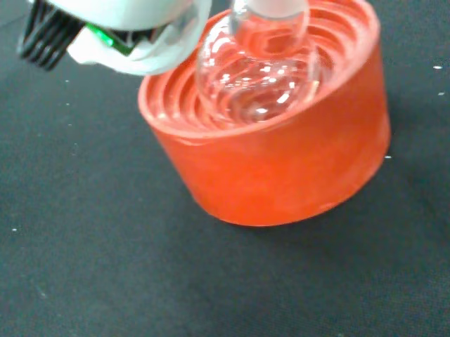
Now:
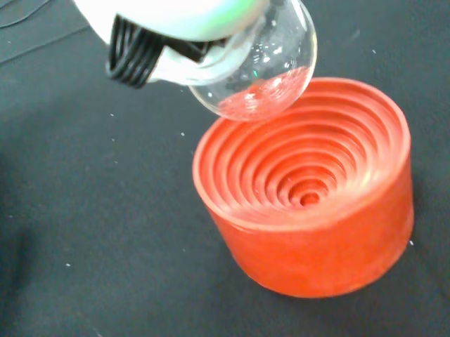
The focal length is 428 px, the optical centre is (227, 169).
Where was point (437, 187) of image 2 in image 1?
[414, 101]
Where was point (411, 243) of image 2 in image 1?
[388, 157]
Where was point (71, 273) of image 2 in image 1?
[17, 237]
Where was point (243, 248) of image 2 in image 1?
[196, 171]
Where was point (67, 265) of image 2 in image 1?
[14, 229]
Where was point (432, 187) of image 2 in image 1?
[408, 102]
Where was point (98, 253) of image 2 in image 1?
[47, 214]
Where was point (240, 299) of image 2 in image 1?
[201, 239]
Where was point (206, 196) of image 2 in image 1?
[149, 115]
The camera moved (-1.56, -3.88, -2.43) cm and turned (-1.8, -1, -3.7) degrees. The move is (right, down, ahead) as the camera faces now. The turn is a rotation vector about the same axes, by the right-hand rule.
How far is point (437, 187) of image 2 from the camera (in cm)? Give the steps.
In image 1: (414, 101)
Lens distortion: small
With the camera's turn undone = (414, 101) rotated by (1.8, 1, 3.7) degrees = (428, 99)
Shift in y = 99 - 187 = -88 px
Pixels from centre = 99 - 169 = -70 px
Depth = (focal length × move down - pixels from centre × move ahead) / shift = (428 × (-3.88) - (-70) × (-2.43)) / (-88) = (-1660.64 - 170.1) / (-88) = -1830.74 / (-88) = 20.8 cm
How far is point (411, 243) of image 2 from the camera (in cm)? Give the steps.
In image 1: (388, 157)
Lens distortion: small
With the camera's turn undone = (388, 157) rotated by (1.8, 1, 3.7) degrees = (398, 154)
Shift in y = 154 - 243 = -89 px
Pixels from centre = 154 - 169 = -15 px
Depth = (focal length × move down - pixels from centre × move ahead) / shift = (428 × (-3.88) - (-15) × (-2.43)) / (-89) = (-1660.64 - 36.45) / (-89) = -1697.09 / (-89) = 19.1 cm
